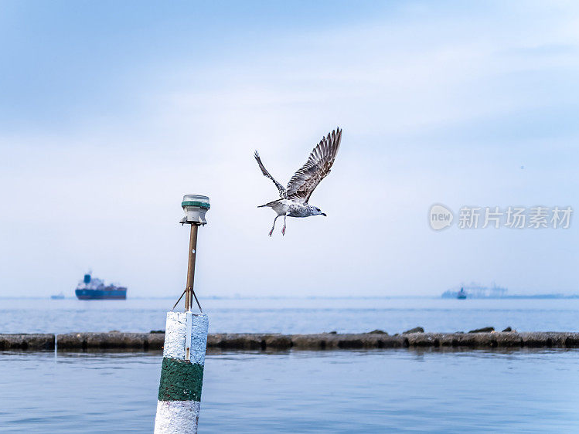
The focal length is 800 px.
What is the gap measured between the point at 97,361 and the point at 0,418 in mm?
13522

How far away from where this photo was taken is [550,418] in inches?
750

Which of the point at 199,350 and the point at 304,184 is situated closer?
the point at 199,350

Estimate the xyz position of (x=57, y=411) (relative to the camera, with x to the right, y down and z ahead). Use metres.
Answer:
(-5.72, 4.79, 19.75)

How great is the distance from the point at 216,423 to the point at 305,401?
12.6 feet

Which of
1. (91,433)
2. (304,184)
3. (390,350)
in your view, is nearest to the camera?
(304,184)

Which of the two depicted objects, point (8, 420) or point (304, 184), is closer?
point (304, 184)

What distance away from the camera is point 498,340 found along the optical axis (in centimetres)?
3872

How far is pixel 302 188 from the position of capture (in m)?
12.1

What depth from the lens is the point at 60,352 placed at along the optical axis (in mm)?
36004

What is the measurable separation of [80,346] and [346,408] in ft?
69.2

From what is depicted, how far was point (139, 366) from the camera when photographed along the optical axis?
30.0 m

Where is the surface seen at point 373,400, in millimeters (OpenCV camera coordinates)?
(2285, 4979, 21696)

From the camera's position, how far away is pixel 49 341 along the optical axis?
123 feet

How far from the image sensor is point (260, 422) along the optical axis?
1816cm

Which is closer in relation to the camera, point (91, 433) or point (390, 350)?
point (91, 433)

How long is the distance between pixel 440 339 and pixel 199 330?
30.2m

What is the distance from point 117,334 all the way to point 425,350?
14.7 meters

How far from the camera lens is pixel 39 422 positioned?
59.2 feet

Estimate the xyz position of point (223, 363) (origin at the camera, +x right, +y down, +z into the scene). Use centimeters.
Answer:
(-257, 573, 3131)

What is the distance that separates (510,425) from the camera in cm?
1806

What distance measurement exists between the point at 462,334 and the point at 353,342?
5.43 metres

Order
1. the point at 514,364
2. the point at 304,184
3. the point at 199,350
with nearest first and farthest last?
1. the point at 199,350
2. the point at 304,184
3. the point at 514,364
